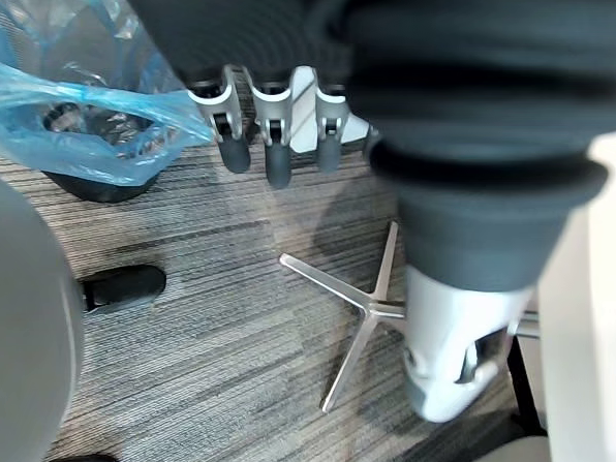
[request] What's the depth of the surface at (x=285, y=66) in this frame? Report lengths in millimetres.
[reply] Around 71 millimetres.
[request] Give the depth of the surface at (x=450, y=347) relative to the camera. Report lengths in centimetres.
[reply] The surface at (x=450, y=347) sits about 7.0 centimetres away.
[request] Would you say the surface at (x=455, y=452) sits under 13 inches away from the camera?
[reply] No.
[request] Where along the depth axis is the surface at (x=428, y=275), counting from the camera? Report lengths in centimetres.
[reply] 6.5 centimetres.
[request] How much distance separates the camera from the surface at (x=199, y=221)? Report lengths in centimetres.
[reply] The depth is 58.4 centimetres.
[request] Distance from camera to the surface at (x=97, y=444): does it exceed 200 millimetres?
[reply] Yes.
